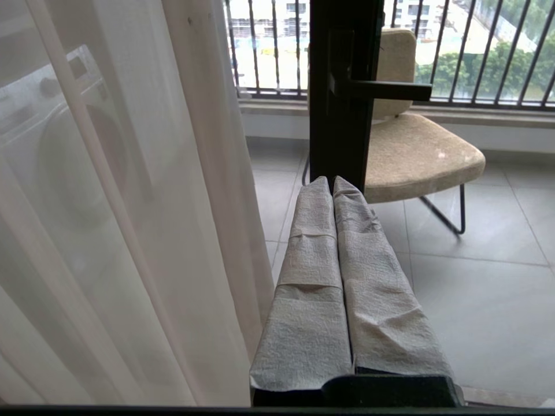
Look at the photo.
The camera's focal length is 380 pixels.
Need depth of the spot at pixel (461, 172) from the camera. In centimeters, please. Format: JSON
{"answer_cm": 136.9}
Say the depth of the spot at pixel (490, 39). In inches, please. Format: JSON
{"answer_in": 67.9}
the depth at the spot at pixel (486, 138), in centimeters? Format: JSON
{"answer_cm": 191.6}
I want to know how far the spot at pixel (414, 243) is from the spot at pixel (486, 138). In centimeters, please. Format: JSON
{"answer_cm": 78.8}
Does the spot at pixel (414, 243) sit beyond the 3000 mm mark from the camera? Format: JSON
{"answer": false}
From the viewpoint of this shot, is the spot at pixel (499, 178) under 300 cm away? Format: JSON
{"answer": true}
